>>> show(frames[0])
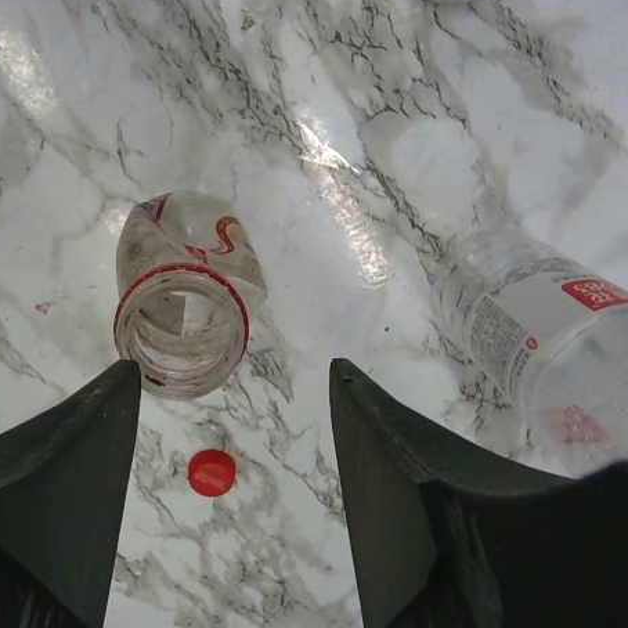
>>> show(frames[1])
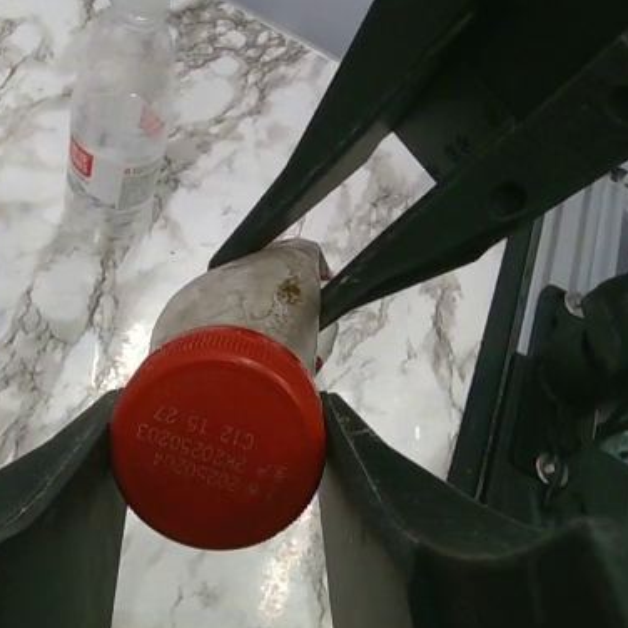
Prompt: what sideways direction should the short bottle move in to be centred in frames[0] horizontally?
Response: left

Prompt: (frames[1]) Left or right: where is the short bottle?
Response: left

